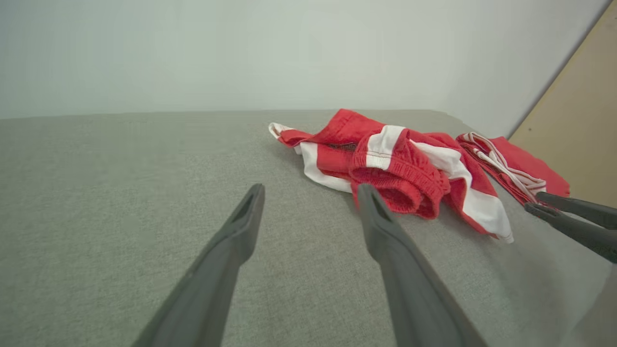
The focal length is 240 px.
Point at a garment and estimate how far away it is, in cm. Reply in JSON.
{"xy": [421, 170], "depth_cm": 23.1}
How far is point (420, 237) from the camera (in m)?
0.251
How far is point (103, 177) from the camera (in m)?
0.228
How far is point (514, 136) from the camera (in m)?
1.158
